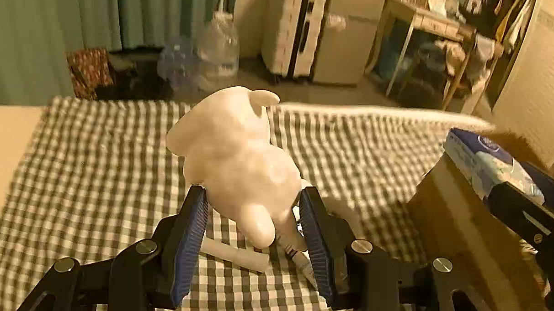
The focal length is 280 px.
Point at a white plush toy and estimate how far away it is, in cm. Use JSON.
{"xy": [238, 164], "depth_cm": 10.6}
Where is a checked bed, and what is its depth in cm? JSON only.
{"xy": [89, 176], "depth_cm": 34.2}
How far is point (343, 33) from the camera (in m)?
1.658
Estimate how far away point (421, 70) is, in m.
1.671
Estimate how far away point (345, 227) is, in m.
0.086
